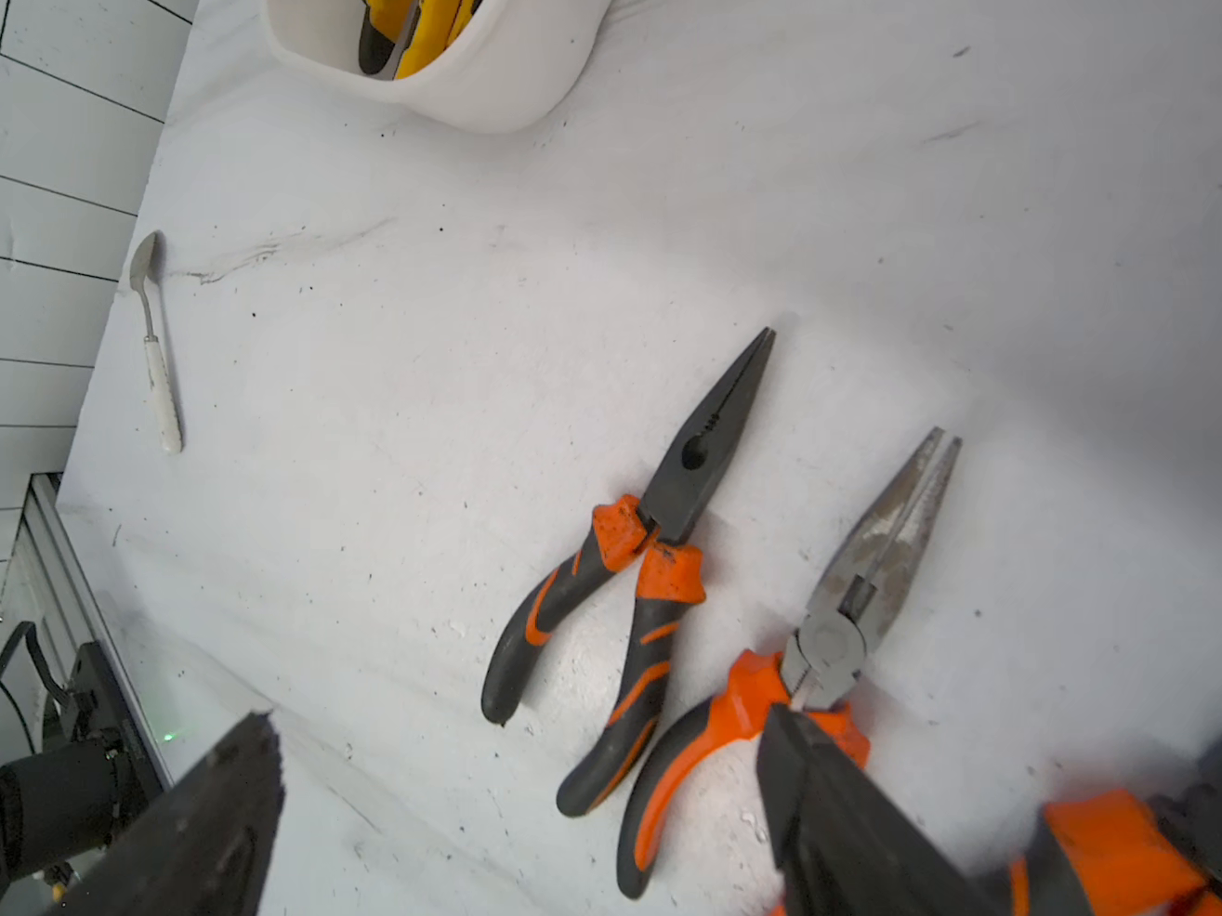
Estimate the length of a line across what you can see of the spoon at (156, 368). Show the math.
Physical size ≈ 16.1 cm
Edges: (142, 240), (165, 450)
Size in pixels = √((165 - 142)² + (450 - 240)²) = 211 px
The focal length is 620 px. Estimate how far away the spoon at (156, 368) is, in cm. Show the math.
Depth = focal length · physical size / size in pixels = 620 · 16.1 / 211 = 47.3 cm
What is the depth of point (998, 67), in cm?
16.9
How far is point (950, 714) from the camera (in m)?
0.162
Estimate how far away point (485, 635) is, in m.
0.256
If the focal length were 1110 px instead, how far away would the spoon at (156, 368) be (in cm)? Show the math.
Depth = focal length · physical size / size in pixels = 1110 · 16.1 / 211 = 84.7 cm
